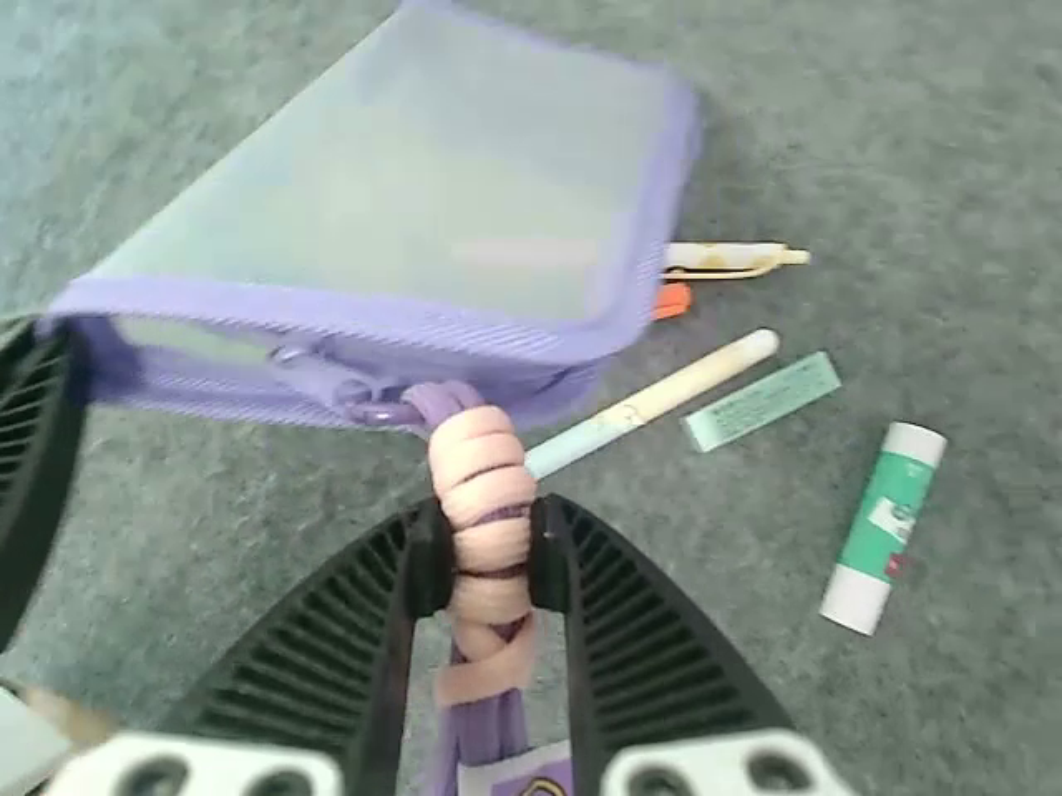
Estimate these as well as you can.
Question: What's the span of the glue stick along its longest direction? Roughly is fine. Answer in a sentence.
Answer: I'd guess 8 cm.

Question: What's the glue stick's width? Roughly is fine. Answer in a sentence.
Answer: My estimate is 2 cm.

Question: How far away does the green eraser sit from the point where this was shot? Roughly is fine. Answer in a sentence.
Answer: It's 31 cm away.

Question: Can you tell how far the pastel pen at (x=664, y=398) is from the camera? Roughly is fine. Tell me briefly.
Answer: About 31 cm.

